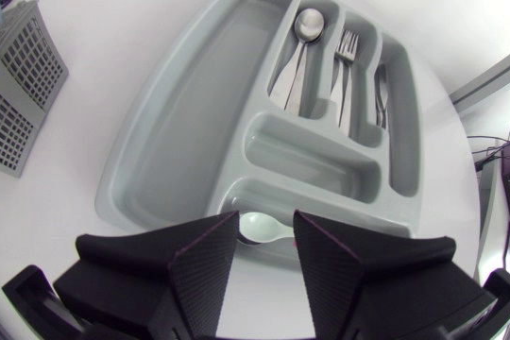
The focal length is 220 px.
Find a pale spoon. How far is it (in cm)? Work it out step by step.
Position in the image: (250, 225)
Endpoints: (266, 214), (266, 243)
Span in the image = 243 − 214 = 29 px
Real span ≈ 2.3 cm
Distance = focal length × real span / span in the image = 220 × 2.3 / 29 = 17.4 cm
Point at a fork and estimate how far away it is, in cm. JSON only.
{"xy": [347, 57], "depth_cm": 27.1}
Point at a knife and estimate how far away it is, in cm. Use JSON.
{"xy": [382, 85], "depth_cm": 28.4}
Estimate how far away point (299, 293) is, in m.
0.167
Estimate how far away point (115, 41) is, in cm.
18.9
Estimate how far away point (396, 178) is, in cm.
22.3
